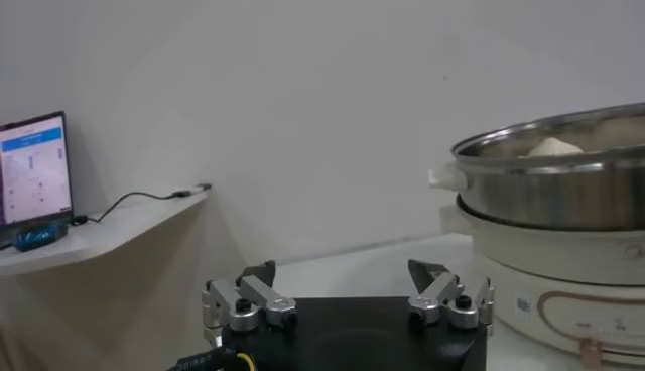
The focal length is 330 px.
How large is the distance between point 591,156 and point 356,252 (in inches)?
20.01

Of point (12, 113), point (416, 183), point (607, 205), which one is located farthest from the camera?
point (12, 113)

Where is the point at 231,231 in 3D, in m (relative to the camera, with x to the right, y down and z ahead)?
(-0.220, 0.100, 0.772)

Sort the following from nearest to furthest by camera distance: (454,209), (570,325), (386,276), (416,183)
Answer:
1. (570,325)
2. (454,209)
3. (386,276)
4. (416,183)

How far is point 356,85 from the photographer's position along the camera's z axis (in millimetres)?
671

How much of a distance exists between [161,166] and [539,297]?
746mm

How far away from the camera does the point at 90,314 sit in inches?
34.05

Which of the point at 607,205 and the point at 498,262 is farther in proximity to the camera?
the point at 498,262

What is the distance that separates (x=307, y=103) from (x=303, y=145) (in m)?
0.088

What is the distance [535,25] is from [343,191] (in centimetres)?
48.4

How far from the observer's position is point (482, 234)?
1.286 ft

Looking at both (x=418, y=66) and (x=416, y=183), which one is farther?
(x=416, y=183)

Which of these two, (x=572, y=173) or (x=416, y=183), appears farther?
(x=416, y=183)

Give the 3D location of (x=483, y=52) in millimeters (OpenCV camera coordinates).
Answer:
(303, -261, 633)

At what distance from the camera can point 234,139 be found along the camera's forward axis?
72.4 cm

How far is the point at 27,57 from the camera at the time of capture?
732mm

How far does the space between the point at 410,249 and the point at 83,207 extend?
77.7 cm

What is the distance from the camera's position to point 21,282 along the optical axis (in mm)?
867

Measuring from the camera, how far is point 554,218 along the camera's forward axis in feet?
1.005

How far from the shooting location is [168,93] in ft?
2.351

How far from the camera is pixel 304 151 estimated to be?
2.338 feet

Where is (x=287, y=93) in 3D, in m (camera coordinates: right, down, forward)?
(-0.079, -0.198, 0.689)

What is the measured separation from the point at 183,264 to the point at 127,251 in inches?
5.80
